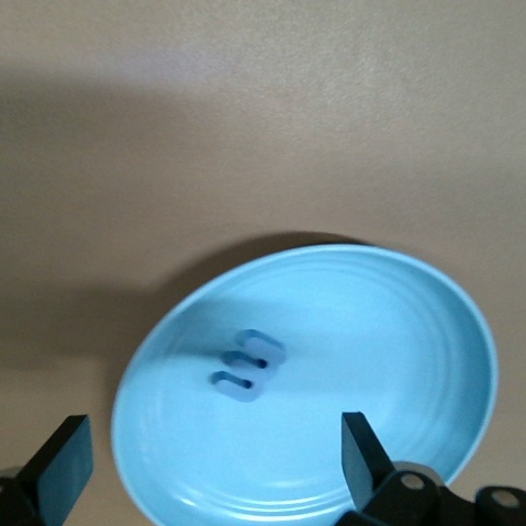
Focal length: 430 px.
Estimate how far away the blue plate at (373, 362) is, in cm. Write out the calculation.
Physical size ~ 19.2 cm
Opposite edges: (120, 385), (496, 385)
Size in the image = 496 - 120 = 376 px
Depth = focal length * physical size / size in the image = 430 * 19.2 / 376 = 22.0 cm
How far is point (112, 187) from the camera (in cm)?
18.2
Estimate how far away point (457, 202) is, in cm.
20.8
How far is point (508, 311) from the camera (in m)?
0.24
